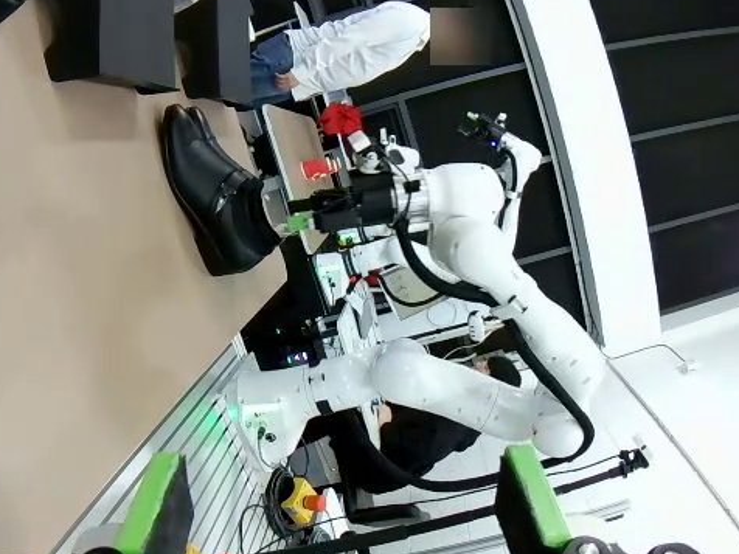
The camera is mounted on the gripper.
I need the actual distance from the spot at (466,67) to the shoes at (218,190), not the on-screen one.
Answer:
The actual distance between the spot at (466,67) and the shoes at (218,190) is close to 3.78 metres.
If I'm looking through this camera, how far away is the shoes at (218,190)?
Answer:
The shoes at (218,190) are at a depth of 0.79 metres.
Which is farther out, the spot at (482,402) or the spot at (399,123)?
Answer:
Between the spot at (399,123) and the spot at (482,402), the one that lies farther from the camera is the spot at (399,123).
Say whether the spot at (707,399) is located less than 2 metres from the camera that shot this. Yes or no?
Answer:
No.
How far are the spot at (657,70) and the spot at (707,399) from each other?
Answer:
The vector from the spot at (657,70) to the spot at (707,399) has a length of 2.39 metres.
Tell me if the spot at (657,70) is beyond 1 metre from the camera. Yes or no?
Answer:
Yes.
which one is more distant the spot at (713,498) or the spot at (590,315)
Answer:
Between the spot at (713,498) and the spot at (590,315), the object deeper in the scene is the spot at (590,315).
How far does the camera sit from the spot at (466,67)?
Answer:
By my estimate, the spot at (466,67) is 4.12 metres from the camera.
